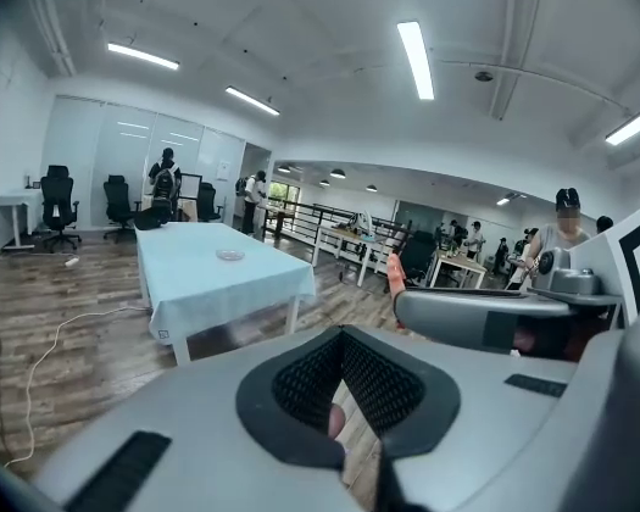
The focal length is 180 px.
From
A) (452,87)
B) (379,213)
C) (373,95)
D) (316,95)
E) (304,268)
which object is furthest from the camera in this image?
(379,213)

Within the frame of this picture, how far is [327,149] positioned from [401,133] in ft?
5.627

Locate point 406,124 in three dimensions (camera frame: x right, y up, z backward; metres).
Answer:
(1.609, 2.471, -2.742)

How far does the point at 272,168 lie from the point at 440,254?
188.65 inches

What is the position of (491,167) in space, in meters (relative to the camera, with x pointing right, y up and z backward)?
(2.806, 1.411, -2.071)

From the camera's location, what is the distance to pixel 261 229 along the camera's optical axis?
5056mm

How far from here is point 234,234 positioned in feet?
4.713

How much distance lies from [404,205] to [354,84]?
3372 mm

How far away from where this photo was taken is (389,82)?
2393mm

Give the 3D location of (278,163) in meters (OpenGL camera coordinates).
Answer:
(-1.312, 2.808, -5.205)

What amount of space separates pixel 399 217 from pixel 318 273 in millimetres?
3343

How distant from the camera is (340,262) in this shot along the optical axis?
3.753 metres

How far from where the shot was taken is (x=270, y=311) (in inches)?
72.34

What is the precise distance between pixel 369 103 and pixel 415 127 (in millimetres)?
1139

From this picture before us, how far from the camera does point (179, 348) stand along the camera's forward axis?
61.5 centimetres

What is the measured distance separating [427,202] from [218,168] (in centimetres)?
534.7

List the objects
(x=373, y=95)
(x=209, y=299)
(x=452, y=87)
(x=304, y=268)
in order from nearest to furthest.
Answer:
1. (x=209, y=299)
2. (x=304, y=268)
3. (x=452, y=87)
4. (x=373, y=95)

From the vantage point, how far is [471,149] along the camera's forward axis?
220.6 cm

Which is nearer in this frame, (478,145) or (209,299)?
(209,299)

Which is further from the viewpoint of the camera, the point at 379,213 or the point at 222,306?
the point at 379,213

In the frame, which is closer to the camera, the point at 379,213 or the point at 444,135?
the point at 444,135

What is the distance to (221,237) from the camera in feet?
4.205

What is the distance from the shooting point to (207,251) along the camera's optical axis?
0.972 meters
